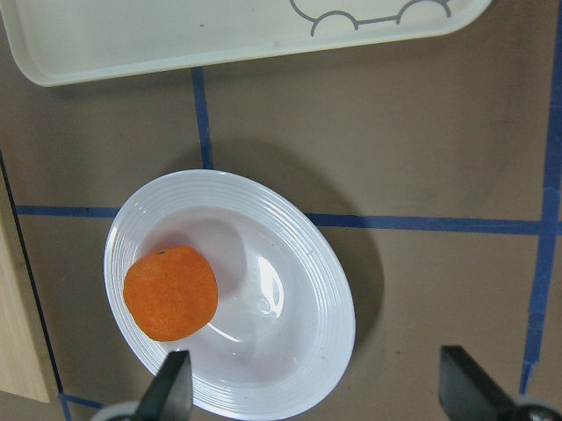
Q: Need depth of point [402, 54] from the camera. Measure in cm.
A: Somewhere near 26.3cm.
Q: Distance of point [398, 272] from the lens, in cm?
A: Looks like 30.6cm.
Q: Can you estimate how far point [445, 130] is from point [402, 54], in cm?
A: Around 5.6cm, point to point.
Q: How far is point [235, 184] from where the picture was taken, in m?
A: Point [235, 184] sits about 0.295m away.
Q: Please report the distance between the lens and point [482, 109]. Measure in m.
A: Around 0.257m.
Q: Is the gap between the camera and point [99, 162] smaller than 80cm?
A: Yes.
